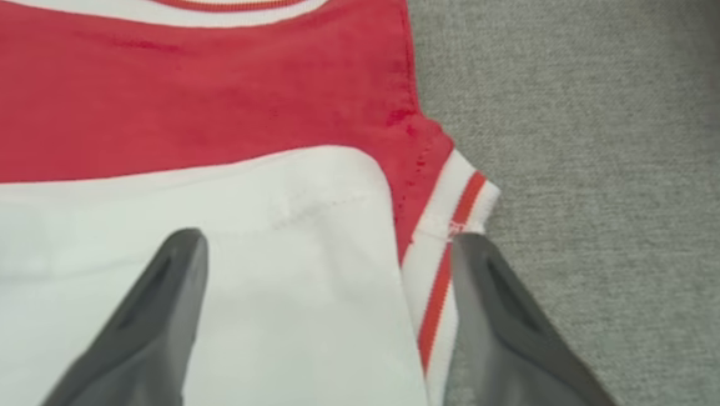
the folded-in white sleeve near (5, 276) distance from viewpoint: 13 cm.
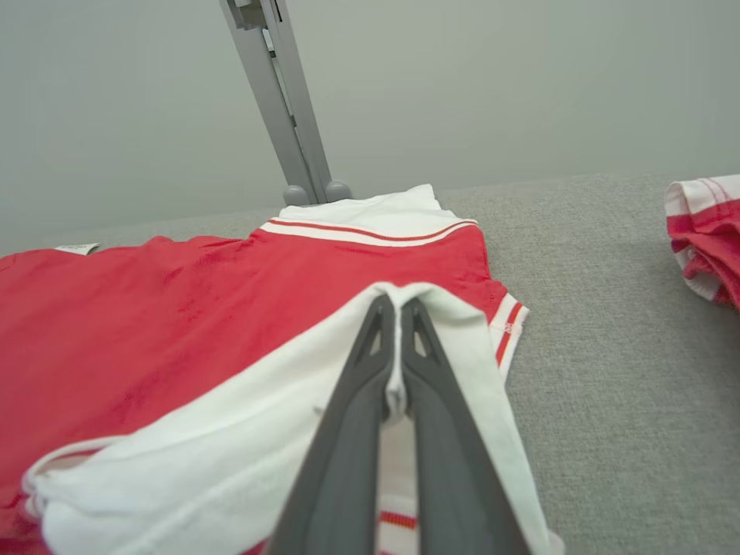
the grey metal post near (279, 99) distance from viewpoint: 55 cm.
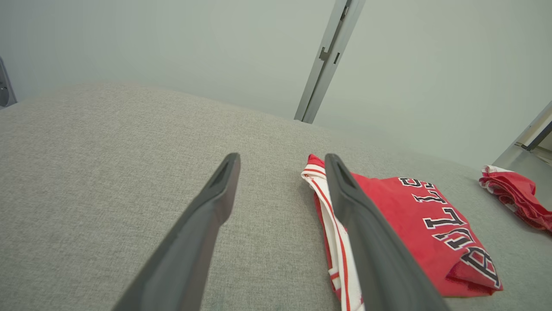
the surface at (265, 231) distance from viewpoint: 21 cm.
